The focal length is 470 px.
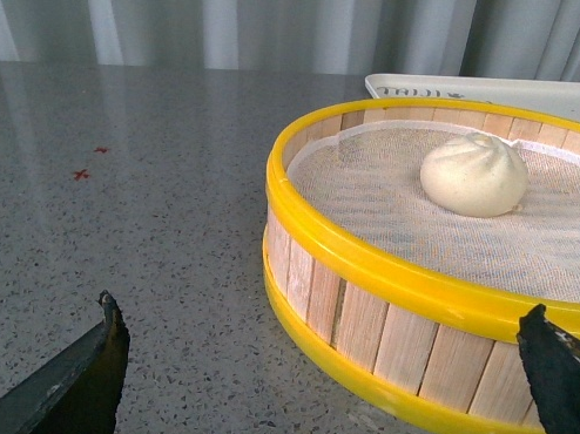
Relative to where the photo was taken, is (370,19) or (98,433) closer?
(98,433)

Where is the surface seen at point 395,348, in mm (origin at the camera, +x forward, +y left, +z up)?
(170, -38, -48)

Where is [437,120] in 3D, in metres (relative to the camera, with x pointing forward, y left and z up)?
(0.335, -0.104, 0.068)

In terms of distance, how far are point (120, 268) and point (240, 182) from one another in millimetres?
125

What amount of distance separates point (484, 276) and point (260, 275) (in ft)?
0.373

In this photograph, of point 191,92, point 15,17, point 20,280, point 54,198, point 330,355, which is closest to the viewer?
point 330,355

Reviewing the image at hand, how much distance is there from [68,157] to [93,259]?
0.157m

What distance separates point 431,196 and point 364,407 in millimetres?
139

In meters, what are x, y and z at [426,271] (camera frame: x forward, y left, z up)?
(0.155, -0.045, -0.018)

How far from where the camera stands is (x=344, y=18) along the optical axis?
63.6 cm

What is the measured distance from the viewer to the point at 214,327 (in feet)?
0.720

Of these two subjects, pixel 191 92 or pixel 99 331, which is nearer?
pixel 99 331

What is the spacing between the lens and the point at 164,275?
0.253 metres

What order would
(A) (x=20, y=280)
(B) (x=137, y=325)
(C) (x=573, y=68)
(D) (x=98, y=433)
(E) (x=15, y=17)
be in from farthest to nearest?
(C) (x=573, y=68) → (E) (x=15, y=17) → (A) (x=20, y=280) → (B) (x=137, y=325) → (D) (x=98, y=433)

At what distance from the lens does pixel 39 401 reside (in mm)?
69

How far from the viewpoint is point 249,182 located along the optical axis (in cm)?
35.4

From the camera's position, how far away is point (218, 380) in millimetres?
192

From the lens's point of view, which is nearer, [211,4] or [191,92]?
[191,92]

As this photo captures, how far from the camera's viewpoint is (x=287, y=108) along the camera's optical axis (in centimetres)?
52.5

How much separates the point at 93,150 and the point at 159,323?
9.14 inches

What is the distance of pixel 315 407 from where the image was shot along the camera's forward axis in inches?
7.24

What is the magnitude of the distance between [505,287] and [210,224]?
0.174 meters

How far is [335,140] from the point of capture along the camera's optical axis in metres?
0.308
